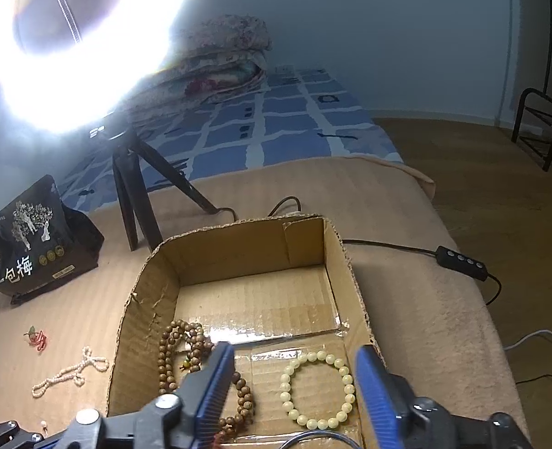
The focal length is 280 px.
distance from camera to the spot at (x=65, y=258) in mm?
~319 mm
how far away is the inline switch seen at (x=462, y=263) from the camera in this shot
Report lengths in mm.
~252 mm
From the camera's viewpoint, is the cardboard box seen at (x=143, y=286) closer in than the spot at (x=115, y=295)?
yes
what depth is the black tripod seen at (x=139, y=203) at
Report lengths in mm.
~267 mm
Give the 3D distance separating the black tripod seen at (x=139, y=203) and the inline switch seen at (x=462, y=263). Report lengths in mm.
~344 mm
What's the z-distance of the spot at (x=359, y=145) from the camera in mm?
~497 mm
